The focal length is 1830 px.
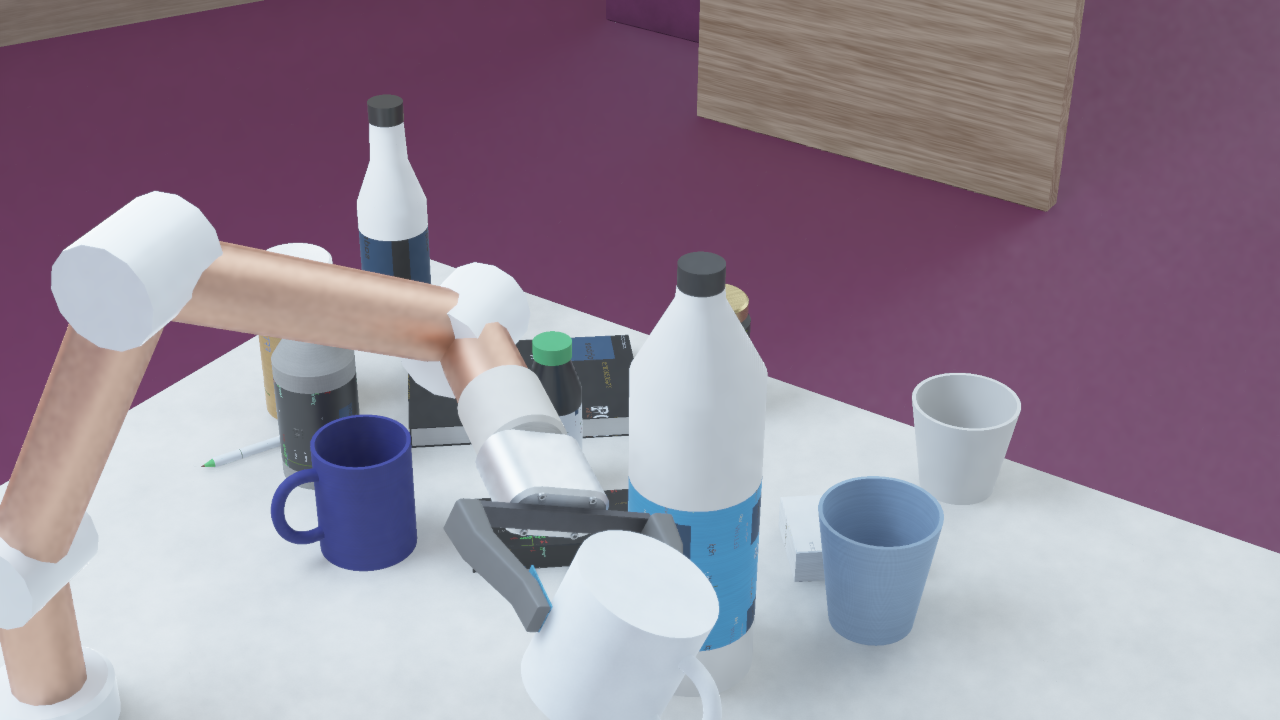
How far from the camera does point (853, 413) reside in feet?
5.100

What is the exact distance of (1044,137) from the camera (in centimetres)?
322.7

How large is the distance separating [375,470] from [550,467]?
290 mm

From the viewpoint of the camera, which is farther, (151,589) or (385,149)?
(385,149)

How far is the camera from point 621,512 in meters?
1.078

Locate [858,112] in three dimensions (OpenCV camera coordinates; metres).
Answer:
(0.409, -0.463, 3.423)

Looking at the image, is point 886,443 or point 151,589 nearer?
point 151,589

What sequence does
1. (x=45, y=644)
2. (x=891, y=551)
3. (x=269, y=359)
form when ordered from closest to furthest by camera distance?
(x=45, y=644) → (x=891, y=551) → (x=269, y=359)

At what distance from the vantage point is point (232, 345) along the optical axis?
2862 mm

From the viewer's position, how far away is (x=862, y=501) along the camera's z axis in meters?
1.313

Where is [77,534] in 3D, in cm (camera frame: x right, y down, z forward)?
(-35.3, 11.0, 114.9)

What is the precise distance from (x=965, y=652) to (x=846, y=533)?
0.387ft

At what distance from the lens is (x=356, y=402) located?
1.440 m

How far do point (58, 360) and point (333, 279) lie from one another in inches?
6.35

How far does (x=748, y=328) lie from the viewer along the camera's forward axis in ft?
4.952

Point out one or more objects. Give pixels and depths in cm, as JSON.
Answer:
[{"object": "mug", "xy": [357, 497], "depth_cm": 132.7}]

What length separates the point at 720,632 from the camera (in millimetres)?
1222

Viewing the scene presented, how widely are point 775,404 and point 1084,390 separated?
4.364ft
